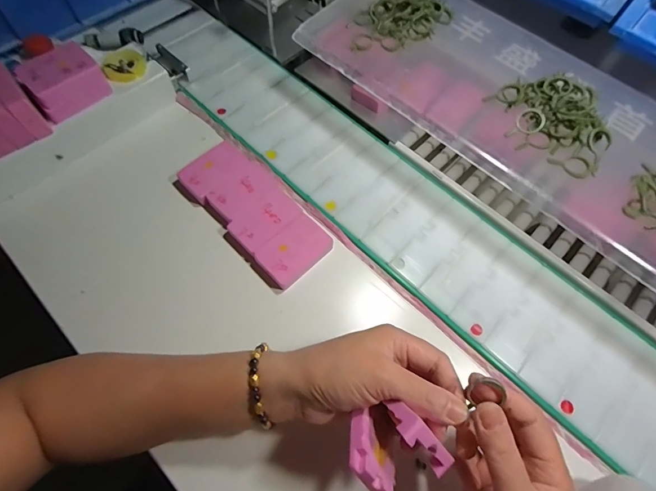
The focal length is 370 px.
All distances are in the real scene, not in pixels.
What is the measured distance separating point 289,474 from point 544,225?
14.07 inches

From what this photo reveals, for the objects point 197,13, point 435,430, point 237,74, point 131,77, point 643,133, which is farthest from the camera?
point 197,13

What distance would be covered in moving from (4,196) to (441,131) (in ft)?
1.498

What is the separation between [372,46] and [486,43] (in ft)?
0.381

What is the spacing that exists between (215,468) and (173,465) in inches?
1.32

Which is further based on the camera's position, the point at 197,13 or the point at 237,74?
the point at 197,13

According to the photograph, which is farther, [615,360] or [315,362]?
[615,360]

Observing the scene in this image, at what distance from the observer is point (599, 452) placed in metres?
0.298

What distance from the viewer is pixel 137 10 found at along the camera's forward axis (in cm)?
55.4

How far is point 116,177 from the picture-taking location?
0.470 metres

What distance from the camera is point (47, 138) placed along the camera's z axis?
38.7 centimetres

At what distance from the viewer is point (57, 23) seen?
50.4 cm

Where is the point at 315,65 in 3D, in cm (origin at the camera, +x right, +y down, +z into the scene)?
(-1.6, -24.7, 51.2)

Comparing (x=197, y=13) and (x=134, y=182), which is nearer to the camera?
(x=134, y=182)

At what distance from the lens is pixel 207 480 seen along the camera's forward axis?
29.8cm

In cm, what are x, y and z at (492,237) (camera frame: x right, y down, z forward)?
(17.3, -0.8, 39.4)

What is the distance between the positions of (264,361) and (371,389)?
7.8 centimetres

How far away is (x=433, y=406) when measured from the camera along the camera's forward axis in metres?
0.235

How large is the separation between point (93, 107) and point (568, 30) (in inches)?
25.76

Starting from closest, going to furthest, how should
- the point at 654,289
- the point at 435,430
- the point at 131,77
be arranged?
the point at 435,430 → the point at 654,289 → the point at 131,77

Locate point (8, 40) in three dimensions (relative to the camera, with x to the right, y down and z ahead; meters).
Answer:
(-0.404, -0.259, 0.474)

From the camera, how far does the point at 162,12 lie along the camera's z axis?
55.7 centimetres

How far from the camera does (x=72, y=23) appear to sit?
516mm
